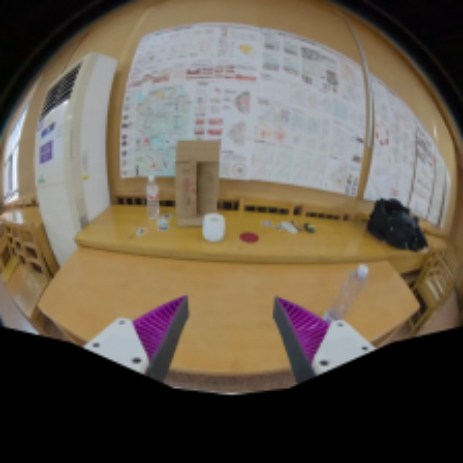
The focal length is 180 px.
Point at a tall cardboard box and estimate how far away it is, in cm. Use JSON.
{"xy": [197, 166], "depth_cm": 86.9}
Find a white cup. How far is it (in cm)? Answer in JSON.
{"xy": [213, 224], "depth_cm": 72.2}
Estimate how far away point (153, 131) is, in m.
0.894
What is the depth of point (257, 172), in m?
1.036
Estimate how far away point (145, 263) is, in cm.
67.1
